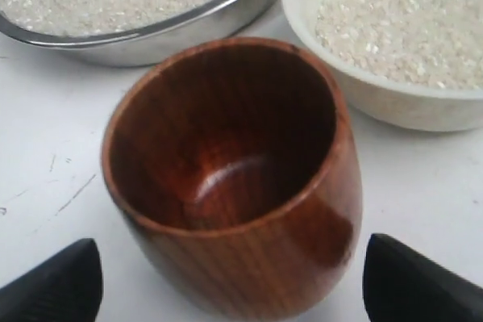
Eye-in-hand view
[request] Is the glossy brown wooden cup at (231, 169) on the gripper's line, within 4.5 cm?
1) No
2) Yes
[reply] 2
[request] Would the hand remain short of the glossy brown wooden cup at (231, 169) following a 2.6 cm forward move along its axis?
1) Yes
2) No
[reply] 1
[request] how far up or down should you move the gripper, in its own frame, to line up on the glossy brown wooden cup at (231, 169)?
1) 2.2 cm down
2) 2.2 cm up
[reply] 2
